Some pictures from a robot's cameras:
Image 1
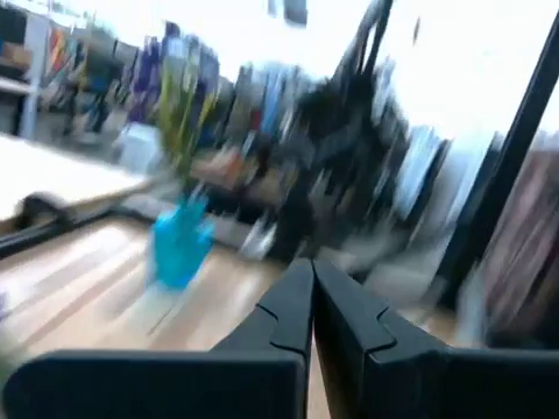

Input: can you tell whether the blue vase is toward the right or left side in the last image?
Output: left
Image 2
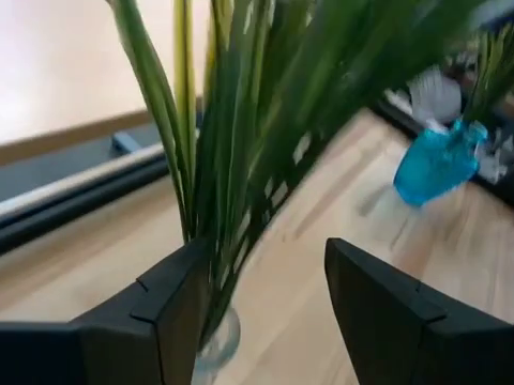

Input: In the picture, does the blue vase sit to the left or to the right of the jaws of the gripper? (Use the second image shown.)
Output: right
